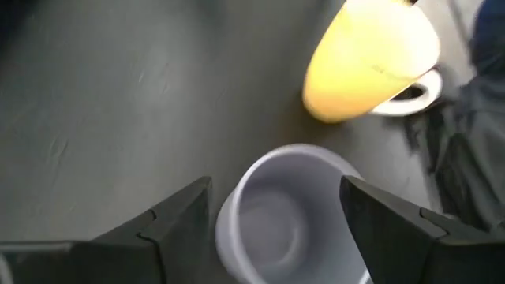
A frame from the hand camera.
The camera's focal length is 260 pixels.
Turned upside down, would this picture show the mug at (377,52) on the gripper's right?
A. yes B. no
B
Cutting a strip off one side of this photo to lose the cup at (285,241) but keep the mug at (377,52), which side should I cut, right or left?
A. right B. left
B
